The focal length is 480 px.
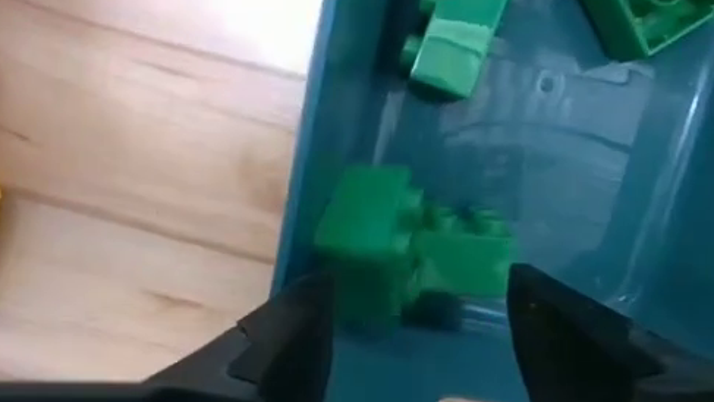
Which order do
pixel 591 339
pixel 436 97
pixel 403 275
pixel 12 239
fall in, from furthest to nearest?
pixel 12 239 > pixel 436 97 > pixel 403 275 > pixel 591 339

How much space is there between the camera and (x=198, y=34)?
6.99 inches

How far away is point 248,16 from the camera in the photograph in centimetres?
17.6

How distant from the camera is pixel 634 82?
6.71 inches

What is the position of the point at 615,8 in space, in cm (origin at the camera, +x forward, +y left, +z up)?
(15.2, -8.4, 6.3)

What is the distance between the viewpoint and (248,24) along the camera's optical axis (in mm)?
176

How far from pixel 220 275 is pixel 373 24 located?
113mm

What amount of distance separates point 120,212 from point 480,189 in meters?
0.140

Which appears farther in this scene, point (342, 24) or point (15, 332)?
point (15, 332)

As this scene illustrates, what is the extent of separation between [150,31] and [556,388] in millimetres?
176

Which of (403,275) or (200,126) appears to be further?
(200,126)

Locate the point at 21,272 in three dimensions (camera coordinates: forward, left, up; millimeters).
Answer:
(195, 136, -29)

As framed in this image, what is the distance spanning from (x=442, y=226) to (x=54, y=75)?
0.507 feet

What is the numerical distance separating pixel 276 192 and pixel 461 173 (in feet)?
0.233

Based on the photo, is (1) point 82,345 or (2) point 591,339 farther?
(1) point 82,345

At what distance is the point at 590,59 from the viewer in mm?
170

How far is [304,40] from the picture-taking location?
0.176m

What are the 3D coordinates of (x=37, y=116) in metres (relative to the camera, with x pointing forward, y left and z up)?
(0.185, 0.122, 0.032)

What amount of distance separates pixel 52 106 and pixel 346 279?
140 millimetres

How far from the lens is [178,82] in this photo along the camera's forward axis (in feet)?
0.593

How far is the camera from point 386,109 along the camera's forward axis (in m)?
0.174

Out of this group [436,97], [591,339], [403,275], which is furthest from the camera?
[436,97]

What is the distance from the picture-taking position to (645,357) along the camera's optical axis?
0.063m
